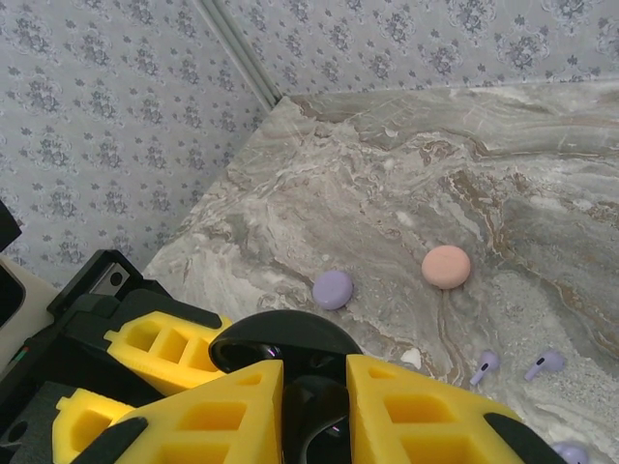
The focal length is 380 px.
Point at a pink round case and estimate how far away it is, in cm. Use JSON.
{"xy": [445, 266], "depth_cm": 39.4}
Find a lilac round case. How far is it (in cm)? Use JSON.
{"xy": [334, 288], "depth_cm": 44.6}
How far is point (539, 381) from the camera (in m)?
0.312
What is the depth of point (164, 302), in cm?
13.3
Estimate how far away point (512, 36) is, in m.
0.500
